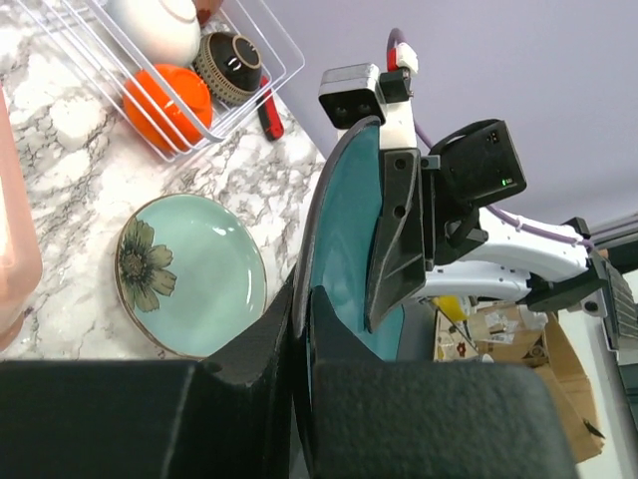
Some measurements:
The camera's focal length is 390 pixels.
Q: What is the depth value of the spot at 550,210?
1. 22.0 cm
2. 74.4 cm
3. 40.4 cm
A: 2
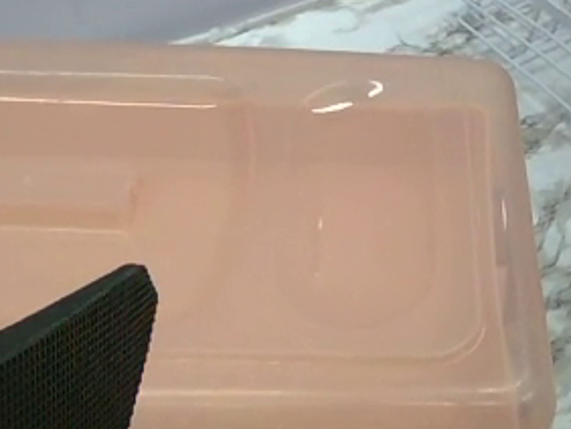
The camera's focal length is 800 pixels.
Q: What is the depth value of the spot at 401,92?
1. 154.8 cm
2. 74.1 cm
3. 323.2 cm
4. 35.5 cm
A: 4
